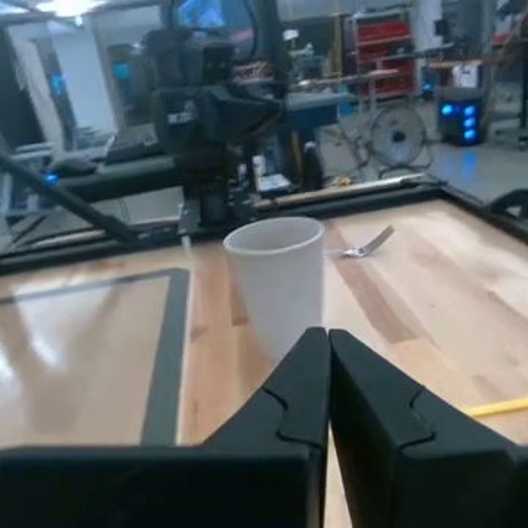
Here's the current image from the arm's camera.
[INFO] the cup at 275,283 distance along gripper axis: 25.0 centimetres.
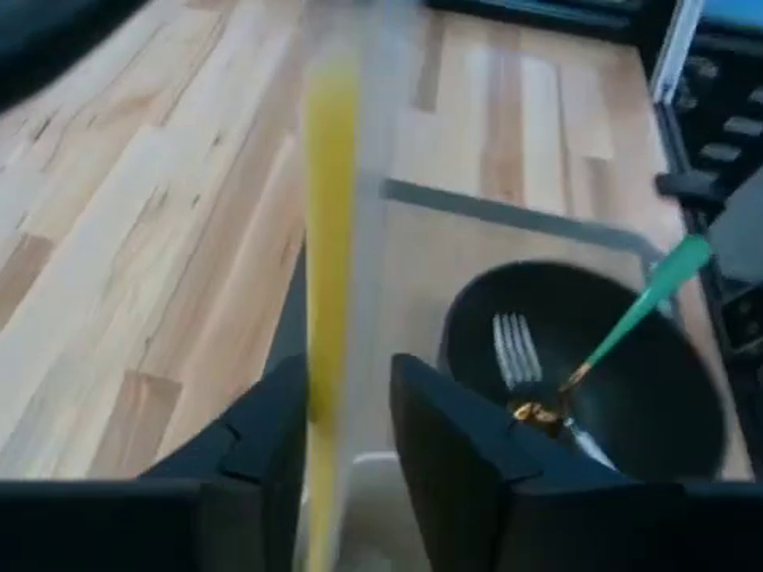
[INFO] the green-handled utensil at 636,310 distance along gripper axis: 18.9 centimetres.
